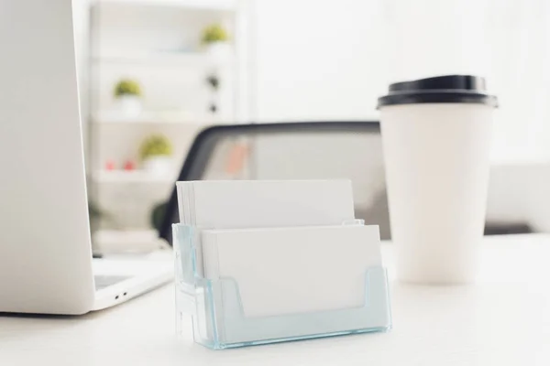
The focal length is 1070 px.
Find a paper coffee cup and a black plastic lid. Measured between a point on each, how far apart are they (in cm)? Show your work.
Paper coffee cup: pixel (436, 174), depth ≈ 76.2 cm
Black plastic lid: pixel (439, 91), depth ≈ 74.6 cm
Gap in the image plane ≈ 5.7 cm
Depth gap = 76.2 − 74.6 = 1.6 cm
Total distance = √(gap in the image plane² + depth gap²) = √(5.7² + 1.6²) = 5.9 cm
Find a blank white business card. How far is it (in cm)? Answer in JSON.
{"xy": [294, 265], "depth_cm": 57.9}
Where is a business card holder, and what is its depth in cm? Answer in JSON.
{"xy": [258, 330], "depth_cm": 56.3}
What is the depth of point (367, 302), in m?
0.589
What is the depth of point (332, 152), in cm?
146.3
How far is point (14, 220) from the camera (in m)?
0.603
